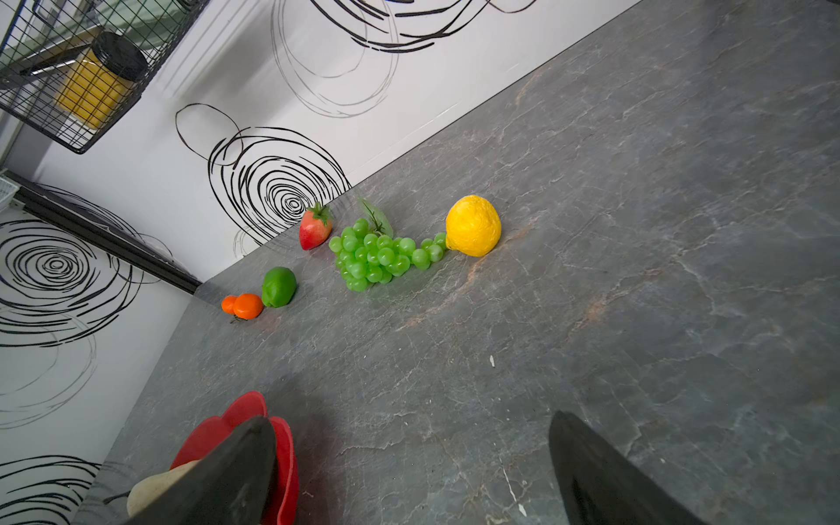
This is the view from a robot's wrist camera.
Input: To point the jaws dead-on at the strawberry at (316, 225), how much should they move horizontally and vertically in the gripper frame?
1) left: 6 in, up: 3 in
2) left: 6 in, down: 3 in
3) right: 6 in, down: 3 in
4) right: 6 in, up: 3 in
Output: 2
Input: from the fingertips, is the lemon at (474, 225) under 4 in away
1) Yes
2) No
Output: 2
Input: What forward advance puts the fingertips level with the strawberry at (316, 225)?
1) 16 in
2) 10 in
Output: 1
